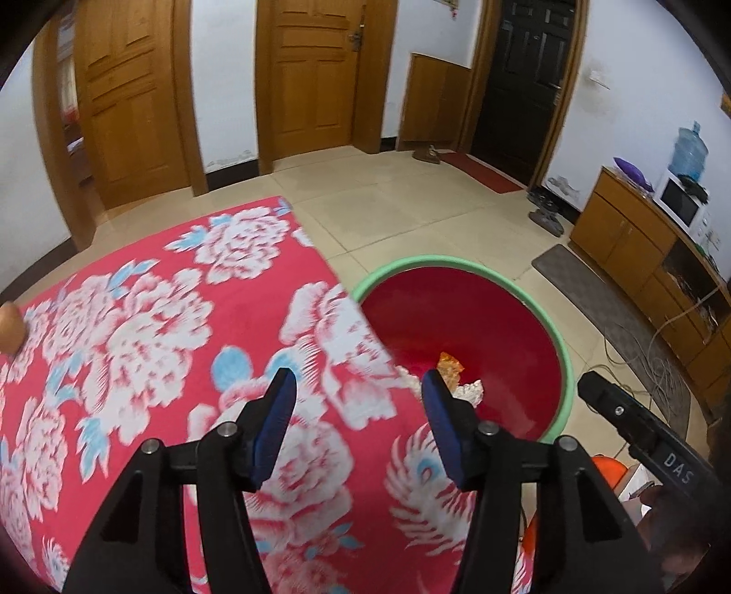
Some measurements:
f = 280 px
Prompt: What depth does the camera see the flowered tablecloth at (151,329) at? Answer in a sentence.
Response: It's 20.2 cm away.

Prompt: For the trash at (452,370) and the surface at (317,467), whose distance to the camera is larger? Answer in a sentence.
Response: That's the trash at (452,370).

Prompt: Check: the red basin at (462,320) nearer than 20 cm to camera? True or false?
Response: false

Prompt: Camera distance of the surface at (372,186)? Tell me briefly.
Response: 160.9 cm.

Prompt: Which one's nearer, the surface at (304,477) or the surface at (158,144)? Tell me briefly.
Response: The surface at (304,477), by the look of it.

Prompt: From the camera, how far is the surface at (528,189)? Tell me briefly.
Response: Roughly 194.0 cm.

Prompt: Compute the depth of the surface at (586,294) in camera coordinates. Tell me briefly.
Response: 113.6 cm or so.

